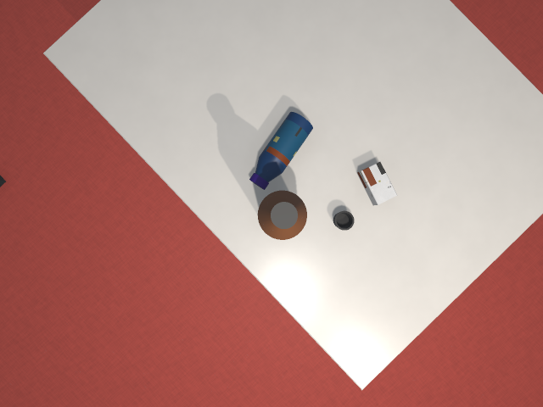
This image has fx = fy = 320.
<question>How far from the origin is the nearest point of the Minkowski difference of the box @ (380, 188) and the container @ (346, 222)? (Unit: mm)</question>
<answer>43 mm</answer>
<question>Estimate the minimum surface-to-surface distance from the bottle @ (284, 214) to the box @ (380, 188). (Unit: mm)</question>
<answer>115 mm</answer>
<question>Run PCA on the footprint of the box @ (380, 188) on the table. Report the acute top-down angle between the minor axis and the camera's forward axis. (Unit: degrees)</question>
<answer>64 deg</answer>
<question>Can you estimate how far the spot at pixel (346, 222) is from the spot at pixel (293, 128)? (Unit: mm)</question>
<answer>176 mm</answer>
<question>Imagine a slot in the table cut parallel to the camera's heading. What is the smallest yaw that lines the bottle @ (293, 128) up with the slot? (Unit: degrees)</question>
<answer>33 deg</answer>
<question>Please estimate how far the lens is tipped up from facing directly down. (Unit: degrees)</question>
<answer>2 deg</answer>
